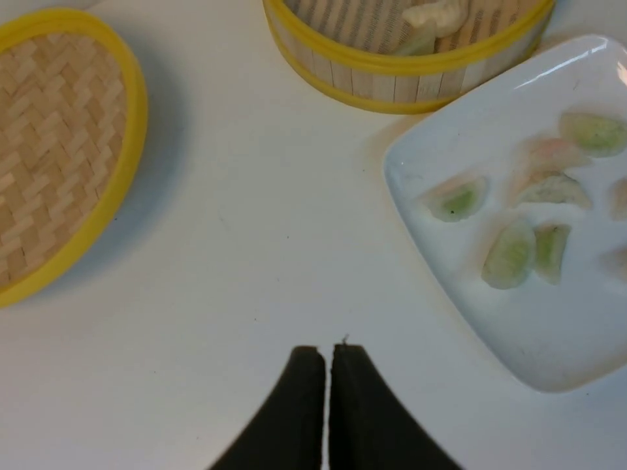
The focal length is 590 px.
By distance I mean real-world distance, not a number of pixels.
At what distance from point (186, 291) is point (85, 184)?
11.3 centimetres

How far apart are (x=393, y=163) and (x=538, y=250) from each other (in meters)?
0.130

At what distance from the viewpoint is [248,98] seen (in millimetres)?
526

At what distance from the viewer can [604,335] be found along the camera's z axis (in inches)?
17.15

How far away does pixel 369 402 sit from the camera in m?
0.091

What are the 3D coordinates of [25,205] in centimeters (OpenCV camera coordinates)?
(-23.4, -2.4, 48.2)

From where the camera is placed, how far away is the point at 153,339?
46.5 cm

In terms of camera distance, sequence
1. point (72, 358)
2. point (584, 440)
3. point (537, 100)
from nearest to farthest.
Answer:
point (584, 440), point (72, 358), point (537, 100)

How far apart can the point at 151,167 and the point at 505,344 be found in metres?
0.325

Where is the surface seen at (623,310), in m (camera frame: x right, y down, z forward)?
(0.230, 0.056, 0.440)

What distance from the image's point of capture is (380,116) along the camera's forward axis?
1.674ft

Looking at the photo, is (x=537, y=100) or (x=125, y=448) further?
(x=537, y=100)

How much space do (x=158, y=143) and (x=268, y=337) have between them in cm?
19.9

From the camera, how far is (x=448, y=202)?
46.8cm

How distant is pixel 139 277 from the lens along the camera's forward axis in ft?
1.582

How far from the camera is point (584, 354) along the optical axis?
432mm

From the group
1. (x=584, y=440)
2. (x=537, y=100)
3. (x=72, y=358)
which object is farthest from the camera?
(x=537, y=100)

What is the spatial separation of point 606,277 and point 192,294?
12.64 inches

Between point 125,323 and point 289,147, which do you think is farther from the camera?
point 289,147

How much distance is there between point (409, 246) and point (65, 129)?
0.298 m

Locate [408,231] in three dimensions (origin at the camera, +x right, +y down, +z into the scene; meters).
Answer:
(0.075, -0.003, 0.463)

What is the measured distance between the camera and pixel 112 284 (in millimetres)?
483

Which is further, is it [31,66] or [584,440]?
[31,66]
